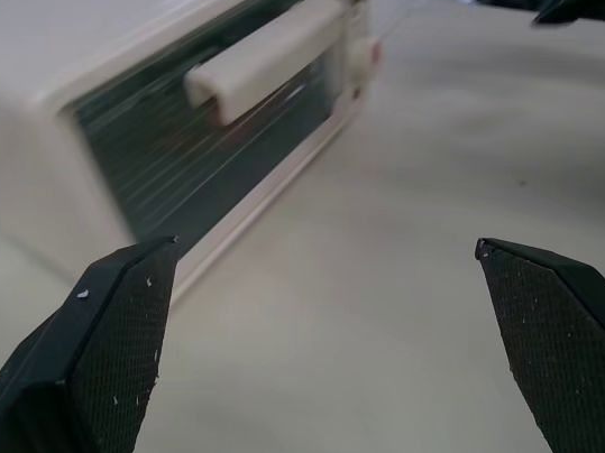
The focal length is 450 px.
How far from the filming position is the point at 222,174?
0.325 meters

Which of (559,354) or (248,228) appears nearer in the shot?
(559,354)

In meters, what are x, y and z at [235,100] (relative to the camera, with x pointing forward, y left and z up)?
(0.237, 0.036, 0.068)

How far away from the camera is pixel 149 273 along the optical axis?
0.085m

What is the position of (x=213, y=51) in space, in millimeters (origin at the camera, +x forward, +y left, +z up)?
(262, 53, 106)

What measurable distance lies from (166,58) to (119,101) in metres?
0.036

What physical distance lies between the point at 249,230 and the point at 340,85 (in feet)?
0.521

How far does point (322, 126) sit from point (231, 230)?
0.138 meters

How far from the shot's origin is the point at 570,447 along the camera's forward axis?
0.071 meters

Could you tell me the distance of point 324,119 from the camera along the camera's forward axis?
414mm

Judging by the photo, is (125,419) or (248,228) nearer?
(125,419)

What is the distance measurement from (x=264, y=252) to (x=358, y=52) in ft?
0.650

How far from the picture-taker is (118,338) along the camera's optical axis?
7.0cm

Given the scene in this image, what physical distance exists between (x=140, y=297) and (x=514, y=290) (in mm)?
73

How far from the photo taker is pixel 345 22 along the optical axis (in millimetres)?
358

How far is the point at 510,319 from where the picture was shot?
92 millimetres

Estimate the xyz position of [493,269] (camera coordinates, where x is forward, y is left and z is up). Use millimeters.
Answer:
(98, -42, -9)

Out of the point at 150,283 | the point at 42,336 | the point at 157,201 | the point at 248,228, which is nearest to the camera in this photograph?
the point at 42,336

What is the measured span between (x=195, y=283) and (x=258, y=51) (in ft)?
0.577

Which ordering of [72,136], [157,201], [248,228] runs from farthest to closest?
[248,228] > [157,201] > [72,136]

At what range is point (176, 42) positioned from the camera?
22.7cm

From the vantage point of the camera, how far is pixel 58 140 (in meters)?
0.199

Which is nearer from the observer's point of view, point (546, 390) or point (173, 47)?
point (546, 390)
